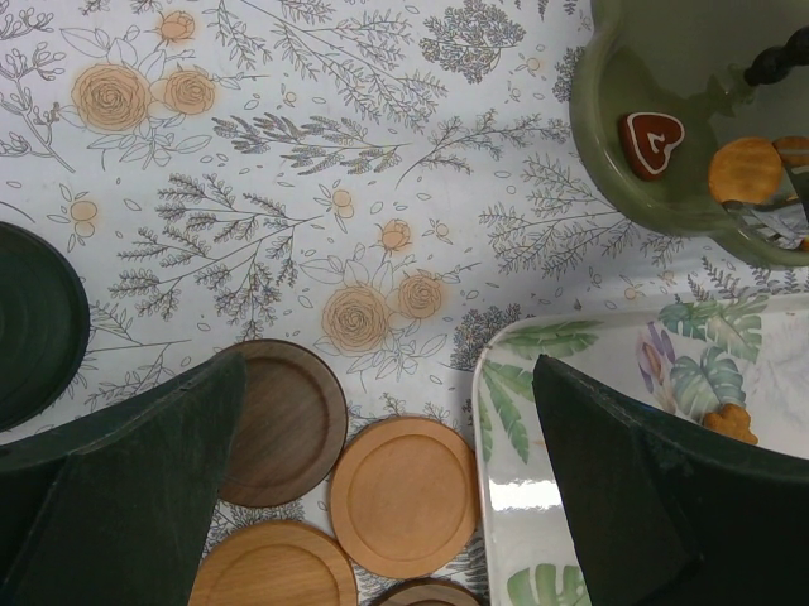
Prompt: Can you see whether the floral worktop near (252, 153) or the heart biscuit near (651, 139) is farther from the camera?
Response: The heart biscuit

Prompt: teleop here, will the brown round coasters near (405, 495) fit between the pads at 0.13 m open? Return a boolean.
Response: True

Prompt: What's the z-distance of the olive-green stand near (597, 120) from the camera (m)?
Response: 0.320 m

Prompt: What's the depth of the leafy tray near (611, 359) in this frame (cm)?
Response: 31.7 cm

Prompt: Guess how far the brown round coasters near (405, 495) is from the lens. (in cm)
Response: 27.9 cm

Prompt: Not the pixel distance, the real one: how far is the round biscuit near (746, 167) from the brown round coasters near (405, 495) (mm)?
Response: 281 mm

